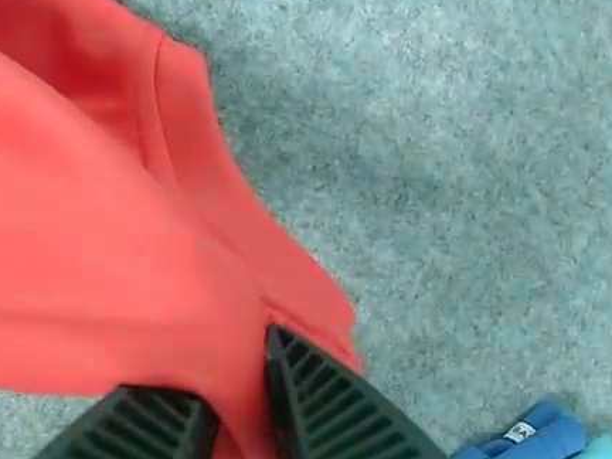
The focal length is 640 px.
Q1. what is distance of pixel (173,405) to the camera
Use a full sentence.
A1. Measured from the camera, pixel (173,405) is 4.3 inches away.

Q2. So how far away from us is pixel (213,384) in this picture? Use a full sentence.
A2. The z-distance from the camera to pixel (213,384) is 4.6 inches.

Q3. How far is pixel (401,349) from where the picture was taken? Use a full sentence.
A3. The depth of pixel (401,349) is 11.3 inches.

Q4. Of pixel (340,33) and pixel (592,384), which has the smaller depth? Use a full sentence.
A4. Comparing pixel (340,33) with pixel (592,384), the nearer to the camera is pixel (340,33).

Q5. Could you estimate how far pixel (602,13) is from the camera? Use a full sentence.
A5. The z-distance from the camera to pixel (602,13) is 11.4 inches.

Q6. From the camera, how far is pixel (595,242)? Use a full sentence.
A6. The camera sees pixel (595,242) at a depth of 12.0 inches.

